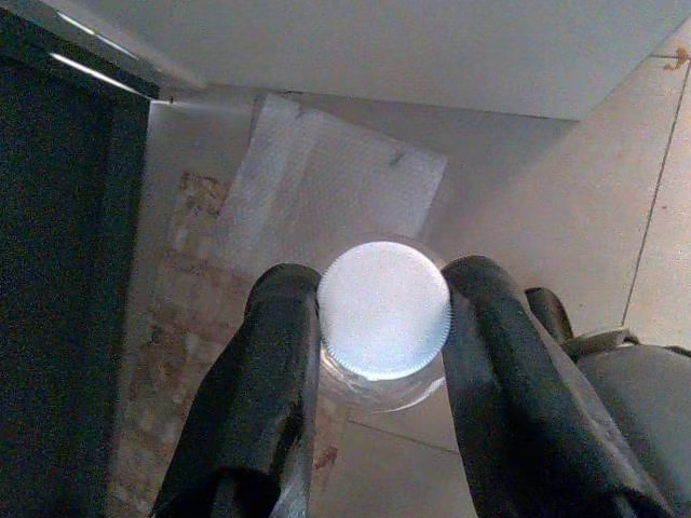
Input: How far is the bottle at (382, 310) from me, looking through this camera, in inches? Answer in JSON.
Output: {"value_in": 3.6}
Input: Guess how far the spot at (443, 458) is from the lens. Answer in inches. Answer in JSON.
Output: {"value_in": 25.3}
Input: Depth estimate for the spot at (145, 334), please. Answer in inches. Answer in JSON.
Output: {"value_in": 31.6}
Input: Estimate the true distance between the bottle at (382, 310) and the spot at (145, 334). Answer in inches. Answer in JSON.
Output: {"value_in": 32.2}
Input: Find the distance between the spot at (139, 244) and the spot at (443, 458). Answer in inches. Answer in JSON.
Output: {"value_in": 24.2}
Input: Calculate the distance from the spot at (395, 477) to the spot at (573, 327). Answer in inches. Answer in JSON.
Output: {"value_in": 13.6}
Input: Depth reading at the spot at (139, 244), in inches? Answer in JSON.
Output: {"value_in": 30.3}
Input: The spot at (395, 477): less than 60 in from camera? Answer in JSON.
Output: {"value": true}
